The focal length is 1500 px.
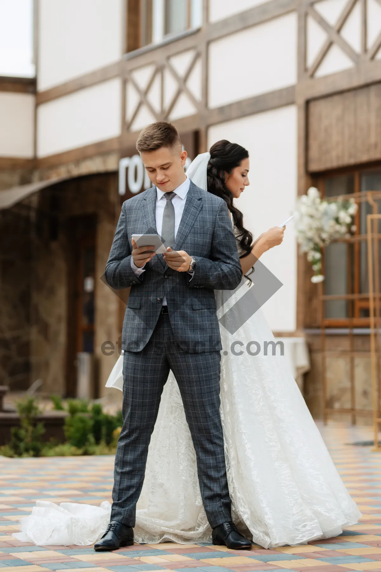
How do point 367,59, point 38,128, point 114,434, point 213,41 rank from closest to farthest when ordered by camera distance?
point 114,434 < point 367,59 < point 213,41 < point 38,128

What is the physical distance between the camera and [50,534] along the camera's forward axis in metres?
5.57

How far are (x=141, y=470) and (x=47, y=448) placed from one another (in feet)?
17.9

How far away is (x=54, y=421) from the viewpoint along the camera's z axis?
463 inches

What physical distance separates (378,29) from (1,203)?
27.3ft

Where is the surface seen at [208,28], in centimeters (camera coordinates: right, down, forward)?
(20, -296, 1720)

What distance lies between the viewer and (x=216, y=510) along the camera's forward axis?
548 cm

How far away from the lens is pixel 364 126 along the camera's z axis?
539 inches

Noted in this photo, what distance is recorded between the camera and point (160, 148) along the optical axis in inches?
212

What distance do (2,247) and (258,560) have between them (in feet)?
59.3

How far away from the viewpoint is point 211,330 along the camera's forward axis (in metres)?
5.53

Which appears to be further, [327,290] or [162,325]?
[327,290]

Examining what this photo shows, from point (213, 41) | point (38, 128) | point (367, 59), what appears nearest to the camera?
point (367, 59)

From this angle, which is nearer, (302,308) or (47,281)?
(302,308)

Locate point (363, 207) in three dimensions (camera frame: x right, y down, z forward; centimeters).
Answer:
(165, -75, 1431)

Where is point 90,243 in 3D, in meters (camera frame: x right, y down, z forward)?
(-1.49, -0.64, 22.31)

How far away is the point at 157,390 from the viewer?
18.3 ft

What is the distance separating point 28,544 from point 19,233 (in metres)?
17.7

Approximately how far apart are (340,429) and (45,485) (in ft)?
17.9

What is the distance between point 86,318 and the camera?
73.7 feet

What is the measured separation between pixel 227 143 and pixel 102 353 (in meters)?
15.2

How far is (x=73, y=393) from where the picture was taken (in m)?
22.5

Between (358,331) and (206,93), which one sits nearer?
(358,331)
